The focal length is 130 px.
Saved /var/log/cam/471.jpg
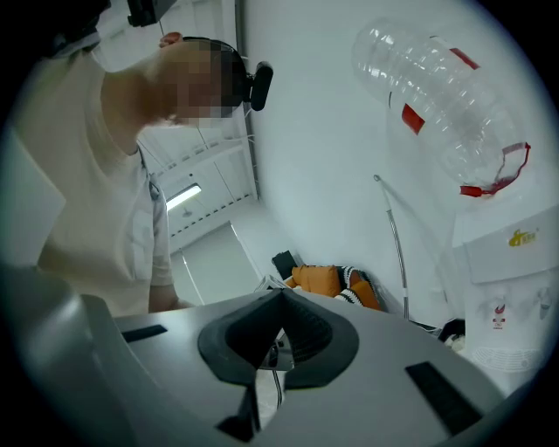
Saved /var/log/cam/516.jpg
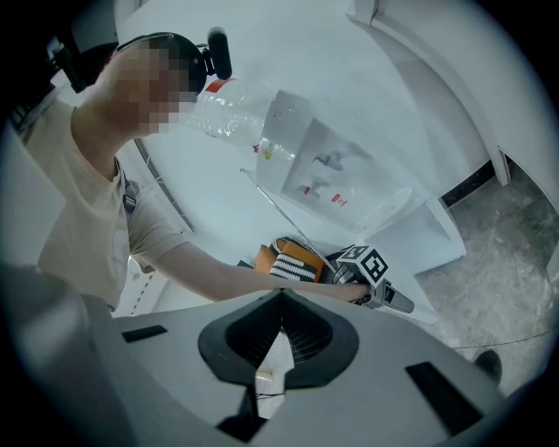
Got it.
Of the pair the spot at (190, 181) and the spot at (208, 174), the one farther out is the spot at (190, 181).
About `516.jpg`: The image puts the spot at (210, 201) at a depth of 1.45 meters.
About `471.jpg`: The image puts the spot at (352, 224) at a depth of 0.85 meters.
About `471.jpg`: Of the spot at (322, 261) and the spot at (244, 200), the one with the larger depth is the spot at (244, 200).
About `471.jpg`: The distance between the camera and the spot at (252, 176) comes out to 2.66 meters.
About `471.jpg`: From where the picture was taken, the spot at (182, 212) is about 2.64 meters away.
